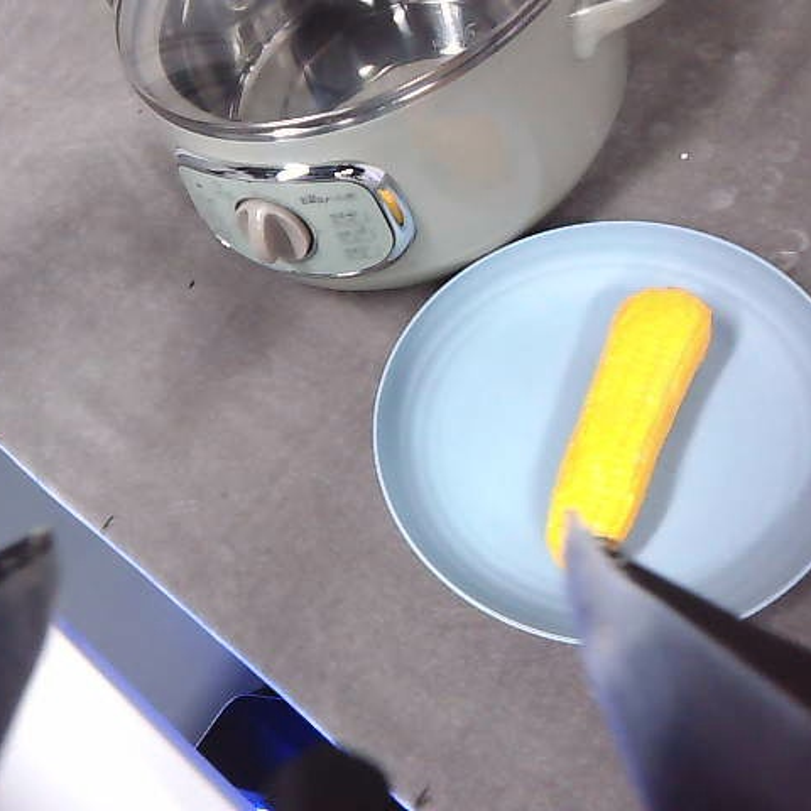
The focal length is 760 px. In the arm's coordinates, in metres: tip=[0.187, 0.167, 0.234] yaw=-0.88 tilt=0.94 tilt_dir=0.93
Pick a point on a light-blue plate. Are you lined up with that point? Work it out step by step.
Light-blue plate: pixel (489, 372)
Going straight down, the gripper lands at: (477, 727)
Error right in the image ≈ 0.024 m
Error up in the image ≈ 0.161 m
Image right, in the arm's axes = (cos(yaw), sin(yaw)) = (cos(-0.88), sin(-0.88)) = (0.637, -0.771)
Image up, in the arm's axes = (-sin(yaw), cos(yaw)) = (0.771, 0.637)
Move = error right × image right + error up × image up = 0.024 × (0.637, -0.771) + 0.161 × (0.771, 0.637) = (0.139, 0.084) m
Target = tip + move = (0.187, 0.167) + (0.139, 0.084) = (0.326, 0.251) m
Distance to move = √(0.139² + 0.084²) = 0.162 m
Lined up (within 0.02 m)? 0.162 ≥ 0.02, so no
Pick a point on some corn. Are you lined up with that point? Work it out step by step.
Corn: pixel (661, 328)
Going straight down, the gripper lands at: (477, 727)
Error right in the image ≈ 0.098 m
Error up in the image ≈ 0.146 m
Image right, in the arm's axes = (cos(yaw), sin(yaw)) = (cos(-0.88), sin(-0.88)) = (0.637, -0.771)
Image up, in the arm's axes = (-sin(yaw), cos(yaw)) = (0.771, 0.637)
Move = error right × image right + error up × image up = 0.098 × (0.637, -0.771) + 0.146 × (0.771, 0.637) = (0.175, 0.017) m
Target = tip + move = (0.187, 0.167) + (0.175, 0.017) = (0.362, 0.184) m
Distance to move = √(0.175² + 0.017²) = 0.176 m
Lined up (within 0.02 m)? 0.176 ≥ 0.02, so no
